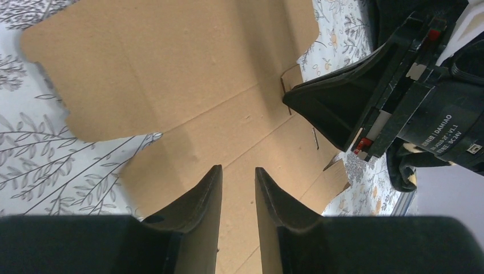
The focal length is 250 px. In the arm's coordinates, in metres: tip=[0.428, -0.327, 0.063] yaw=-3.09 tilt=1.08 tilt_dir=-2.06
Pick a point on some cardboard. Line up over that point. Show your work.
Cardboard: at (170, 67)
Going straight down, the gripper lands at: (193, 163)
Gap right in the image ≈ -0.021 m
Gap up in the image ≈ 0.068 m
Image right, in the arm's axes = (cos(yaw), sin(yaw)) = (cos(-3.09), sin(-3.09)) = (-0.999, -0.052)
Image up, in the arm's axes = (-sin(yaw), cos(yaw)) = (0.052, -0.999)
Move = gap right · image right + gap up · image up = -0.021 · (-0.999, -0.052) + 0.068 · (0.052, -0.999) = (0.025, -0.067) m
New position = tip + move = (0.428, -0.327) + (0.025, -0.067) = (0.453, -0.394) m
Length of the move = √(0.025² + (-0.067)²) = 0.072 m
Lined up already (within 0.02 m)? 0.072 ≥ 0.02, so no
